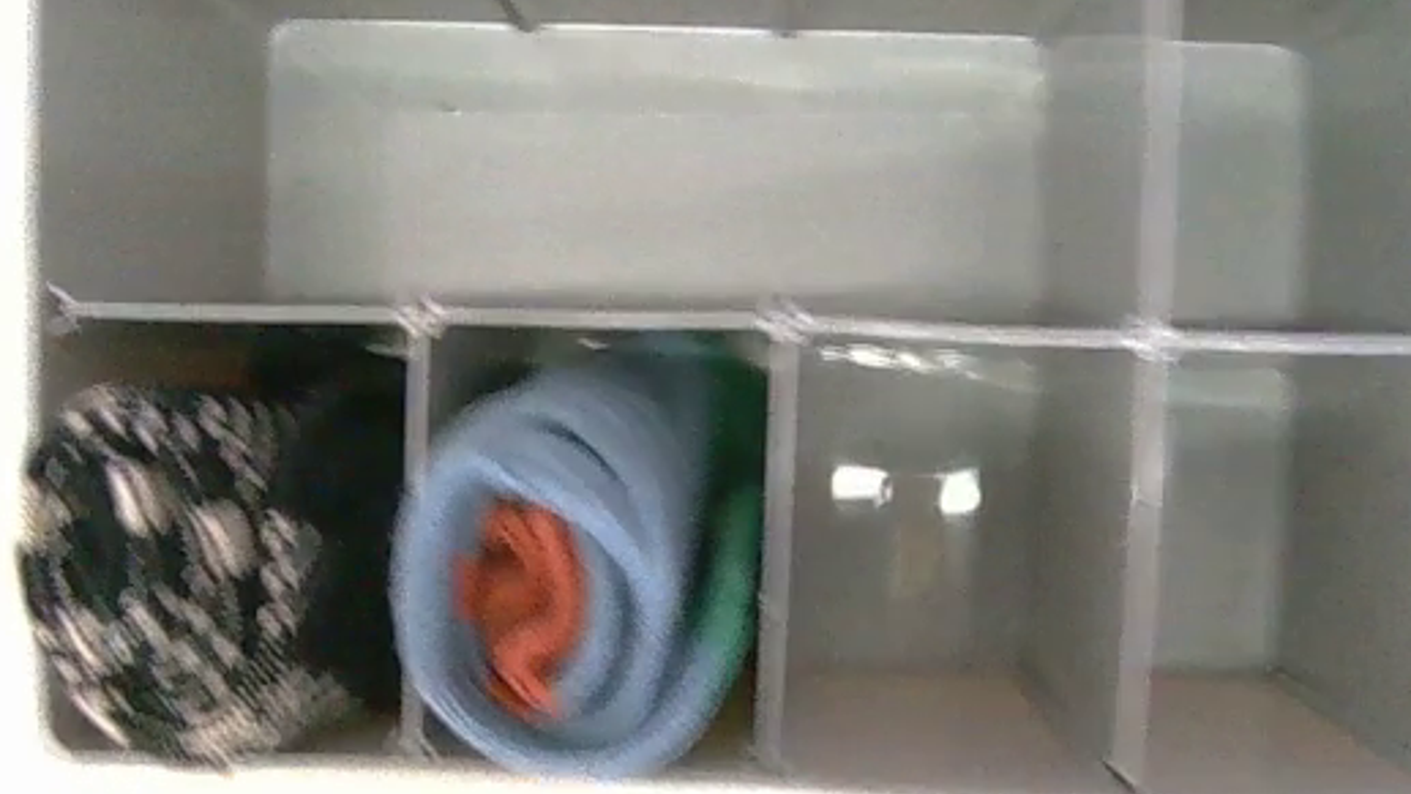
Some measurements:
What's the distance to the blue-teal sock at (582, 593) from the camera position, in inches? 6.3 in
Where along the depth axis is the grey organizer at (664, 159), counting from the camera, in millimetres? 254 mm
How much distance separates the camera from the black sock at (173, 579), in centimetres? 16.4 cm
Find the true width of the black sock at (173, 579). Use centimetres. 4.5 cm
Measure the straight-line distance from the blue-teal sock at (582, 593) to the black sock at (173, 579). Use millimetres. 64 mm
